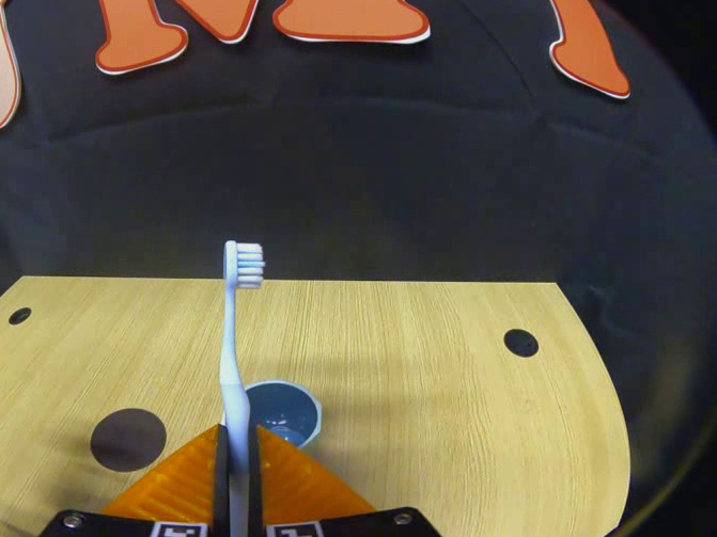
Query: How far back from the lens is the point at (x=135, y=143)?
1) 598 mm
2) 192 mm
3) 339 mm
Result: 3
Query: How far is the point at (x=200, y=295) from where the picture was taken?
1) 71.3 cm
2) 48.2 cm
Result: 2
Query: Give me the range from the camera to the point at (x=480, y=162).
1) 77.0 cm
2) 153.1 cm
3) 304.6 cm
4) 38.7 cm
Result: 4
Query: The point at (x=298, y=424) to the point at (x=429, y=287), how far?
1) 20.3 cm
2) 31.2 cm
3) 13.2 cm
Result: 2
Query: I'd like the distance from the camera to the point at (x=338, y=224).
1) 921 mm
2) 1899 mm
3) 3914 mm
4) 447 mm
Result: 4
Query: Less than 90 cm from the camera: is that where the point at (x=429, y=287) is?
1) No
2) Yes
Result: 2
